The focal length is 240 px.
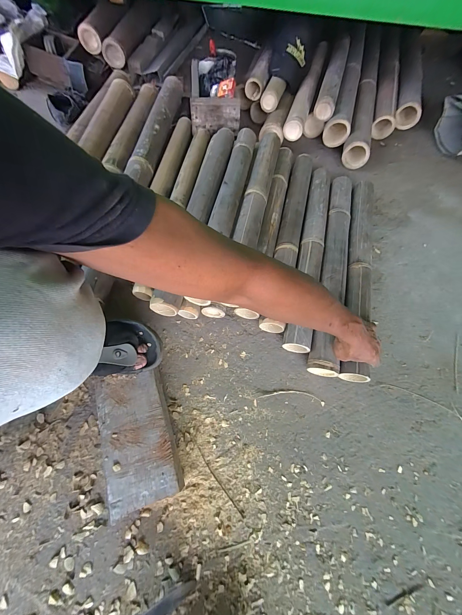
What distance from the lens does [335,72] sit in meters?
0.951

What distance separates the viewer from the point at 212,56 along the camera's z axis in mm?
963

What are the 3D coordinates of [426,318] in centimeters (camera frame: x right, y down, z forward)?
(52.4, 2.9, 64.8)

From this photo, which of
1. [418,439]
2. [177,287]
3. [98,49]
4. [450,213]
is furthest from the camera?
[98,49]

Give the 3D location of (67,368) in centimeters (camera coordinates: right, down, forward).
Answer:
(-9.6, 3.6, 14.2)

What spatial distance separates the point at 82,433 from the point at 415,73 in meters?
1.728

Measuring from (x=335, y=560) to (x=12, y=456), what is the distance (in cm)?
65.5

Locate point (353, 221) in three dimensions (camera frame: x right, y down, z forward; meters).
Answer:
(0.366, -0.256, 0.719)

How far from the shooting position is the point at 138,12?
3.849 feet

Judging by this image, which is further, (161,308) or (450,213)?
(450,213)

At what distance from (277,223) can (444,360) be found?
0.550 m

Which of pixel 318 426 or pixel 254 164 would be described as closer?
pixel 318 426

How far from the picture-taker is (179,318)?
60.9 centimetres

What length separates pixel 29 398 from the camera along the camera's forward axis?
0.423ft

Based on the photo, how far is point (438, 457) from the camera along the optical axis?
50.9 cm

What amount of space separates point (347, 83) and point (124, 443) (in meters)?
1.424

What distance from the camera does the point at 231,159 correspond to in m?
0.714

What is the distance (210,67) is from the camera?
0.929 m

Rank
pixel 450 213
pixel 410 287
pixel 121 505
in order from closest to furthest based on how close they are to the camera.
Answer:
pixel 121 505
pixel 410 287
pixel 450 213

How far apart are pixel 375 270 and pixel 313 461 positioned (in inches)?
21.37

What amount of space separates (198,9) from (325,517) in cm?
235.6

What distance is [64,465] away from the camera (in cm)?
48.3

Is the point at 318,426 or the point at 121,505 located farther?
the point at 318,426
